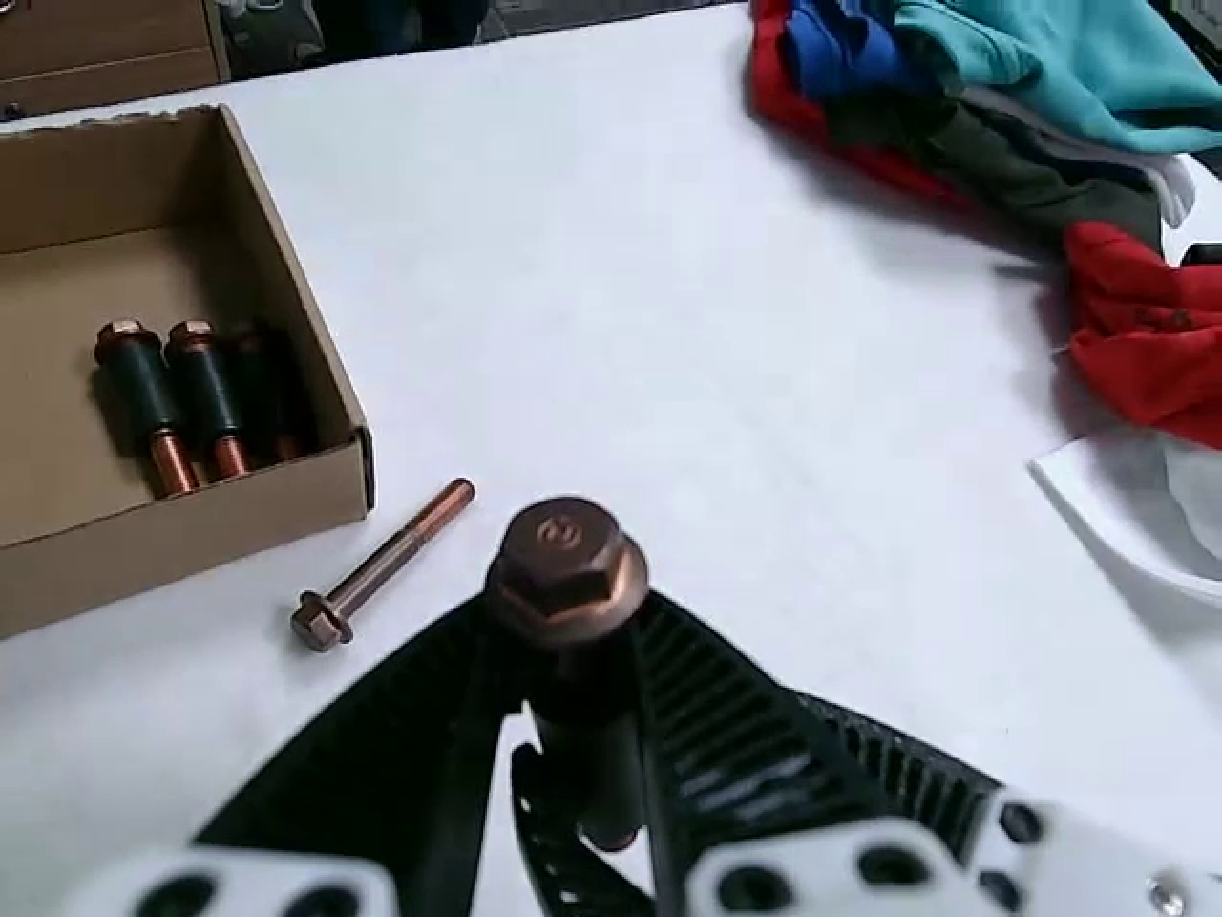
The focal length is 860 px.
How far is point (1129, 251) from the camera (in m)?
0.375
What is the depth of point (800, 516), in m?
0.337
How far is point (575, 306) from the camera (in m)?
0.375
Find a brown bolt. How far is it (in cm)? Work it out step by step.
Pixel: (566, 577)
Edges: (512, 523), (616, 627)
Apparent size = sqrt((616 - 512)^2 + (627 - 523)^2) = 147 px
Real size: about 2.1 cm
Distance from the camera = focal length * real size / apparent size = 860 * 2.1 / 147 = 12.3 cm
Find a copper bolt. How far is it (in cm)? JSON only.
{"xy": [319, 621], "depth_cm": 26.2}
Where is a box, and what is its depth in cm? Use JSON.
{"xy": [142, 218], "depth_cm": 34.9}
